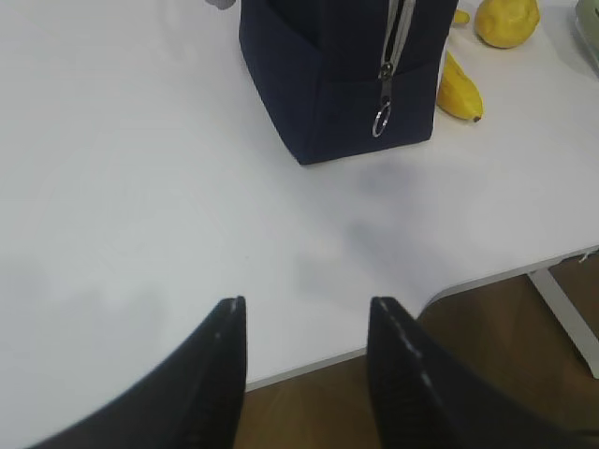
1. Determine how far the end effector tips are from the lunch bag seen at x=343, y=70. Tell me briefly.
280 mm away.
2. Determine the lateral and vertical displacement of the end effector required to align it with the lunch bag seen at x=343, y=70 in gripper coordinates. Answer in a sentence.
Go 31 mm right and 45 mm up.
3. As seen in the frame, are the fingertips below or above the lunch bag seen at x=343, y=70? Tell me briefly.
In the frame, the fingertips are below the lunch bag seen at x=343, y=70.
